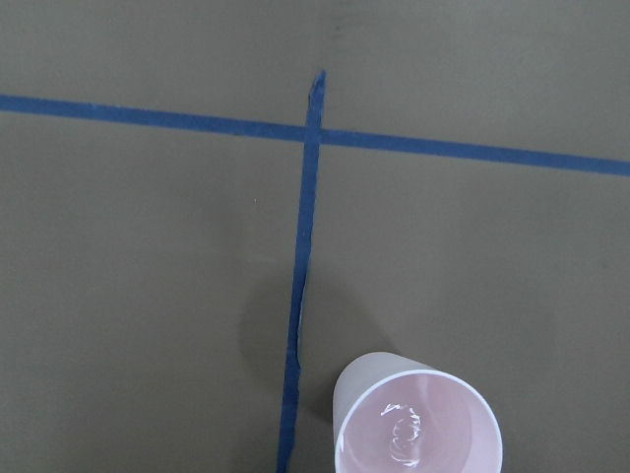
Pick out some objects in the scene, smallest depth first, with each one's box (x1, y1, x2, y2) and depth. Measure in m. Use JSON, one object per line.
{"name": "blue tape", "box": [0, 95, 305, 142], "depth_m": 0.273}
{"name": "white plastic cup", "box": [333, 352, 502, 473], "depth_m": 0.285}
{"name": "blue tape", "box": [277, 72, 326, 473], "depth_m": 0.287}
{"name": "blue tape", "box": [321, 129, 630, 176], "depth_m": 0.290}

